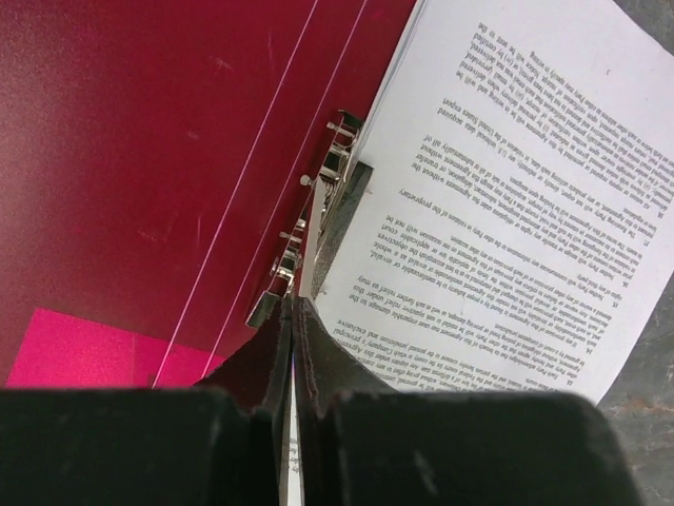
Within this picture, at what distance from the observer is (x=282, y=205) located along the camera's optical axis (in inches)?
7.45

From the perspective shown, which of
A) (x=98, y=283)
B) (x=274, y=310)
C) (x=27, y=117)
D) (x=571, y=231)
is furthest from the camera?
(x=571, y=231)

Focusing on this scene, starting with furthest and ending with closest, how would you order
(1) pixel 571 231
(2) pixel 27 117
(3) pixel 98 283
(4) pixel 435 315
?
(1) pixel 571 231, (4) pixel 435 315, (3) pixel 98 283, (2) pixel 27 117

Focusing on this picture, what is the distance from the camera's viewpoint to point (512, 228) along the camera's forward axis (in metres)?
0.239

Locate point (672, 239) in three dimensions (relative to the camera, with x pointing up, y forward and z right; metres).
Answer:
(0.008, 0.290, 0.200)

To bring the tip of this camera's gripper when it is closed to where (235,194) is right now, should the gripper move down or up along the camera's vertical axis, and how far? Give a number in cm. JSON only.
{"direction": "up", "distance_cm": 4.1}

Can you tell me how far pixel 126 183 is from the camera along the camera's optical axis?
164 millimetres

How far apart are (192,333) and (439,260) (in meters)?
0.121

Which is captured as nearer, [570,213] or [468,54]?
[468,54]

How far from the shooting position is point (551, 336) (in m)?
0.269

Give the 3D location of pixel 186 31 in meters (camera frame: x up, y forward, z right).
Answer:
(0.081, 0.160, -0.055)

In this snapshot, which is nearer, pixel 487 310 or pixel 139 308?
pixel 139 308

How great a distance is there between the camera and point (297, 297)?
0.466 feet

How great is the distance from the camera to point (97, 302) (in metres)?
0.169

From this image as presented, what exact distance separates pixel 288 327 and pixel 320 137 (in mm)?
101

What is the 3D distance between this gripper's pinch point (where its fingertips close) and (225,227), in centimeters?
5.3

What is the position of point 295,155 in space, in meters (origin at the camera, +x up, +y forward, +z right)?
(0.040, 0.186, -0.017)

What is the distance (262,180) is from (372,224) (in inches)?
2.12

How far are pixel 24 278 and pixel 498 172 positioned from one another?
0.211 metres

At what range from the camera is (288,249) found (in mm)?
193

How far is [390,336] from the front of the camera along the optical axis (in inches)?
8.86

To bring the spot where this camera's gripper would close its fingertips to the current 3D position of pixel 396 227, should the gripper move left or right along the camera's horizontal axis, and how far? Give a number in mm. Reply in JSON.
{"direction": "right", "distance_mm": 41}

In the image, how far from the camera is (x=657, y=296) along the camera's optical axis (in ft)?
0.974

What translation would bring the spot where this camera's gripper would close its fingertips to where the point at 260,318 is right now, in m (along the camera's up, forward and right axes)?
(-0.011, 0.047, -0.019)

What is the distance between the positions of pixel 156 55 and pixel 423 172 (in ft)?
0.398
